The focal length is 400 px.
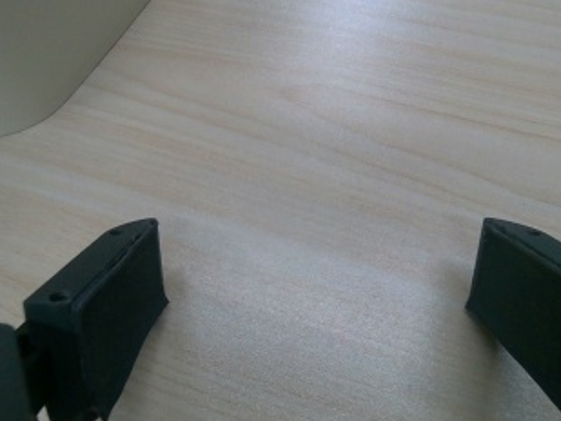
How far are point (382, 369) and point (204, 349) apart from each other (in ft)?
0.144

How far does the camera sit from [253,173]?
0.406 feet

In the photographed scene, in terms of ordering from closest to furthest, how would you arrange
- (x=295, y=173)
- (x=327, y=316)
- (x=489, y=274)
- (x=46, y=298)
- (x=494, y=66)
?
(x=46, y=298), (x=489, y=274), (x=327, y=316), (x=295, y=173), (x=494, y=66)

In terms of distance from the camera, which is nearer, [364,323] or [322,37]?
[364,323]

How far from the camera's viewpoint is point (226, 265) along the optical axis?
0.109m

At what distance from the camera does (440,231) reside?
0.374ft

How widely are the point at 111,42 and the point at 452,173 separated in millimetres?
131

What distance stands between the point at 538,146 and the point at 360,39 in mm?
75

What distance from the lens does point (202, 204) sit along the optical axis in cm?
11.8

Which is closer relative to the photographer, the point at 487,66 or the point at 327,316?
the point at 327,316

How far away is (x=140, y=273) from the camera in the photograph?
77 mm

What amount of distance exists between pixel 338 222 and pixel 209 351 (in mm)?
50

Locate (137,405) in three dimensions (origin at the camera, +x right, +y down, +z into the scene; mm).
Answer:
(-33, 46, 92)

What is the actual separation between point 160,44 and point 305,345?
12.4cm

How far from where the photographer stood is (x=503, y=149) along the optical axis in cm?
12.8

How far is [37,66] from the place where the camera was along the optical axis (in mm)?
123

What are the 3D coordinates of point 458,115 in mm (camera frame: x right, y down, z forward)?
(61, -33, 135)

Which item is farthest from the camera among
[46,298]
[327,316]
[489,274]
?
[327,316]

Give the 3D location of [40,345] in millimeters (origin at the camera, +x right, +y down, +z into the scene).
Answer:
(-36, 21, 59)

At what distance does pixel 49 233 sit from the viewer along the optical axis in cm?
11.4

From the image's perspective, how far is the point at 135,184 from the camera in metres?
0.122

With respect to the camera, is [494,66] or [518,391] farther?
[494,66]

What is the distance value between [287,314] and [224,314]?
1.6 cm
